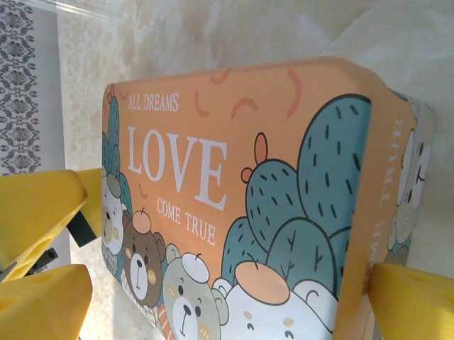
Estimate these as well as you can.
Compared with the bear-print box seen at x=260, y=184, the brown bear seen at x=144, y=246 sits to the left in the photo.
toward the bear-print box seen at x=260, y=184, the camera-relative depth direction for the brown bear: closer
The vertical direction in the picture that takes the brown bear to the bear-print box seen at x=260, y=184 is up.
